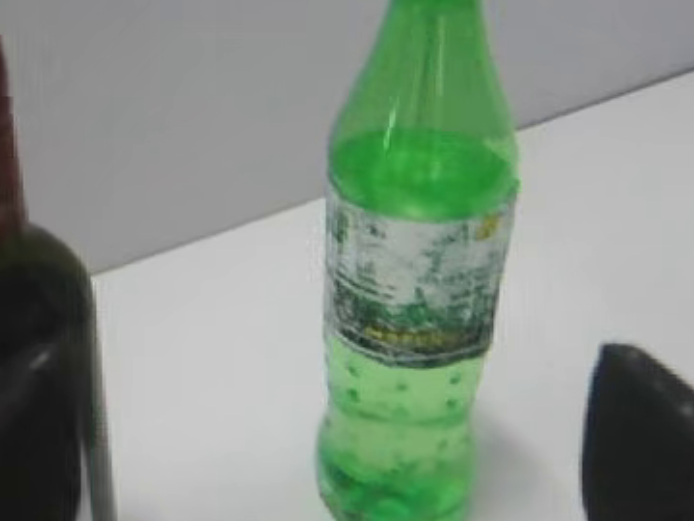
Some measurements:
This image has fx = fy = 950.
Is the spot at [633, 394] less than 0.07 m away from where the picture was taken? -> no
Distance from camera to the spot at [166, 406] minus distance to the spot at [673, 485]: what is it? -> 0.320 m
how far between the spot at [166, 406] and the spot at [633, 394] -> 0.334 m
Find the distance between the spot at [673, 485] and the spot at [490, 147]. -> 0.194 m
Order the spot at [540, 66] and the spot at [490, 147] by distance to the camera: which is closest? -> the spot at [490, 147]
